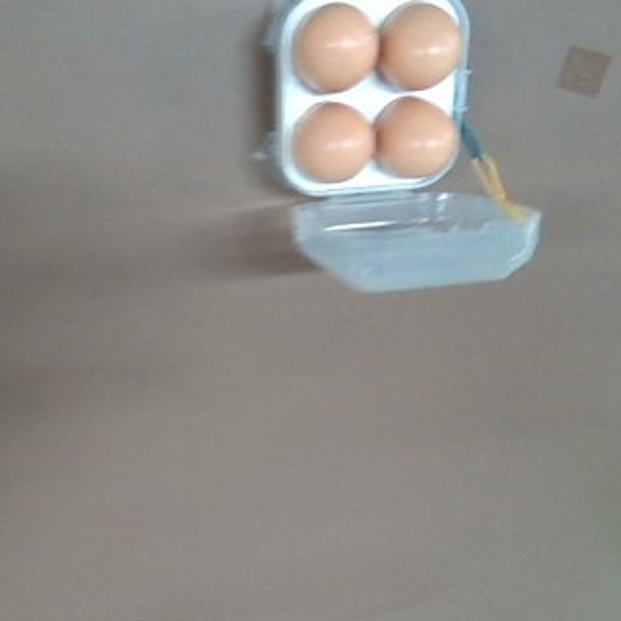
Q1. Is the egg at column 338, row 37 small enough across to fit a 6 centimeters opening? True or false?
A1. true

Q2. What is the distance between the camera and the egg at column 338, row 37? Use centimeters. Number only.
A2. 36.4

